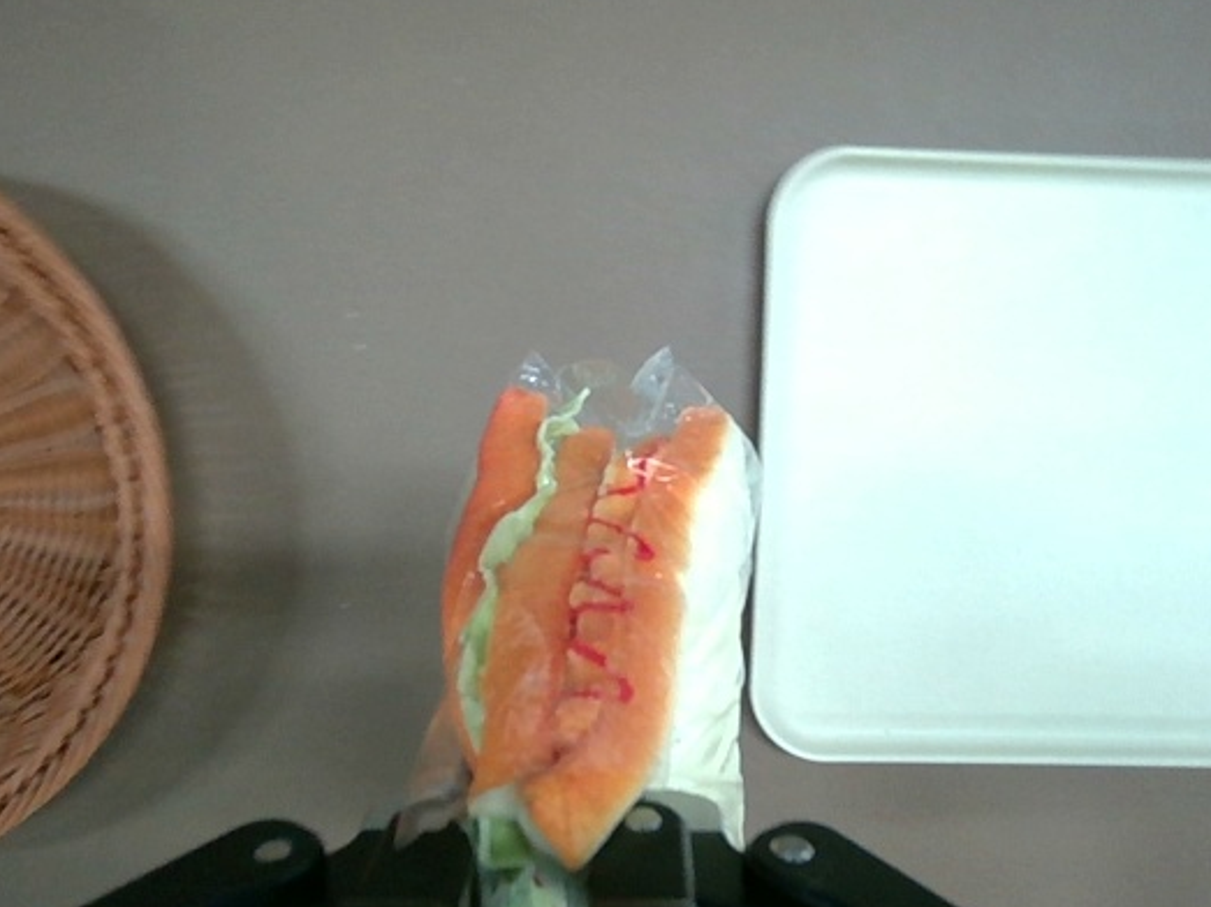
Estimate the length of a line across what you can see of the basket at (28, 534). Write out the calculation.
Physical size ≈ 22.4 cm
Edge pixels: (28, 220), (28, 815)
Size in pixels = 815 − 220 = 595 px
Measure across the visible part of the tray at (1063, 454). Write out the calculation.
Physical size ≈ 27.1 cm
Edge pixels: (1057, 763), (1068, 157)
Size in pixels = √((1068 − 1057)² + (763 − 157)²) = 606 px
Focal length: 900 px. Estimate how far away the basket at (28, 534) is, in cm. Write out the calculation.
Depth = focal length × physical size / size in pixels = 900 × 22.4 / 595 = 33.9 cm
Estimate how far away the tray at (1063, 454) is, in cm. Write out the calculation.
Depth = focal length × physical size / size in pixels = 900 × 27.1 / 606 = 40.2 cm
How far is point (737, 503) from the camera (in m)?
0.159
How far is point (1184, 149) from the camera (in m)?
0.390
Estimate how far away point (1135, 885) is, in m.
0.416
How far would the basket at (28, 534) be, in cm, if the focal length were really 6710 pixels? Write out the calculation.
Depth = focal length × physical size / size in pixels = 6710 × 22.4 / 595 = 252.6 cm
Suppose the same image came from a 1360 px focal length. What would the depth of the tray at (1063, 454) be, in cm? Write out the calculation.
Depth = focal length × physical size / size in pixels = 1360 × 27.1 / 606 = 60.8 cm
